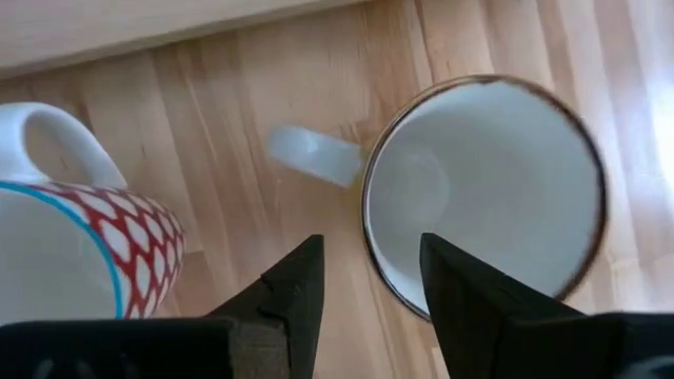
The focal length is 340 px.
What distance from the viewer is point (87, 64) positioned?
20.7 centimetres

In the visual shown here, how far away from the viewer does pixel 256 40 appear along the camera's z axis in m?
0.220

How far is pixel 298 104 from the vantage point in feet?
0.739

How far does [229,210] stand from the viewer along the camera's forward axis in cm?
22.2

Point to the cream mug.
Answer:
[484, 190]

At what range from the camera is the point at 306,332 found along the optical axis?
0.075 metres

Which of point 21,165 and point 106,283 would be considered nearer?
point 21,165

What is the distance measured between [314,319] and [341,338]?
0.167 m

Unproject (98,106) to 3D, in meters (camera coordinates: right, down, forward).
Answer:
(-0.151, -0.051, 0.209)

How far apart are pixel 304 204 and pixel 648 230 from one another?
0.874ft

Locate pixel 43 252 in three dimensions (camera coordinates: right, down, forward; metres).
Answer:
(-0.184, 0.038, 0.207)

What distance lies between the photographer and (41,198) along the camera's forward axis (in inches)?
4.40

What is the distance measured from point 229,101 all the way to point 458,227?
0.177 metres

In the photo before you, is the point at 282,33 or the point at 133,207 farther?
the point at 282,33

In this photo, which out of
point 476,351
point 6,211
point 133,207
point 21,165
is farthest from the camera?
point 6,211

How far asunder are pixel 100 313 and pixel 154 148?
0.351 ft

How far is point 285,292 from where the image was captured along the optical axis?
0.221 feet

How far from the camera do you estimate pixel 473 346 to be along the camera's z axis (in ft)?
0.239
